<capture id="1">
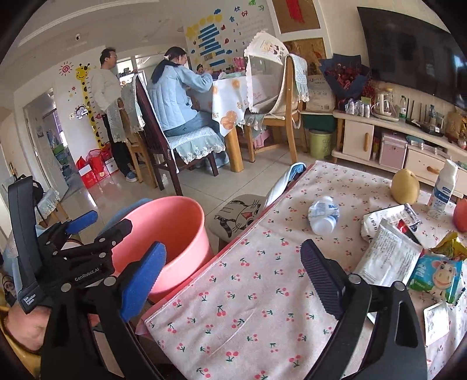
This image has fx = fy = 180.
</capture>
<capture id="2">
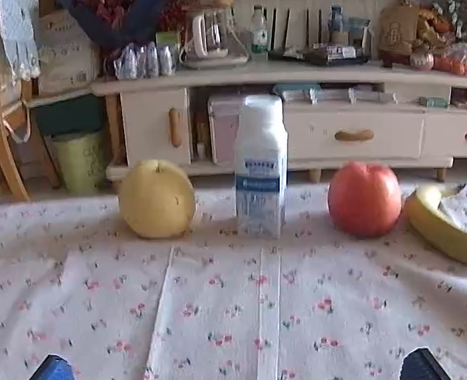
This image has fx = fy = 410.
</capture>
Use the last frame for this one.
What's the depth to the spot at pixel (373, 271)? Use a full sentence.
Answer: The distance from the camera to the spot at pixel (373, 271) comes out to 13.7 inches.
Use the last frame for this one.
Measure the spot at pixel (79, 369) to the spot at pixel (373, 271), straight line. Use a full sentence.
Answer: A straight line from the spot at pixel (79, 369) to the spot at pixel (373, 271) would be 10.3 inches long.
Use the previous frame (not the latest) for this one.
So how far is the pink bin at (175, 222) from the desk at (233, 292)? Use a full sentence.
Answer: In the real scene, the pink bin at (175, 222) and the desk at (233, 292) are separated by 9.0 inches, point to point.
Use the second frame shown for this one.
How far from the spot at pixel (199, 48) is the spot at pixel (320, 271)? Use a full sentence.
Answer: The 3D distance between the spot at pixel (320, 271) and the spot at pixel (199, 48) comes to 45.5 inches.
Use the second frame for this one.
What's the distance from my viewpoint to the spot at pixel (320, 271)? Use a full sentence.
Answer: The spot at pixel (320, 271) appears at a camera distance of 13.9 inches.
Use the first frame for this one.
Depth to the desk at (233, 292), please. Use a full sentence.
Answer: From the lens, the desk at (233, 292) is about 9.0 inches away.
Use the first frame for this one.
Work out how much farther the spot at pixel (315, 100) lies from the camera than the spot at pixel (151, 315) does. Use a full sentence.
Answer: The spot at pixel (315, 100) sits deeper in the scene than the spot at pixel (151, 315), by 42.5 inches.
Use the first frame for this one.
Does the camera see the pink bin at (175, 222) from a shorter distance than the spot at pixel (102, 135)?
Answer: Yes
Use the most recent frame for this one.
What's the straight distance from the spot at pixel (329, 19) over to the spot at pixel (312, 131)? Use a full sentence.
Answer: The segment joining the spot at pixel (329, 19) and the spot at pixel (312, 131) has a length of 20.9 inches.
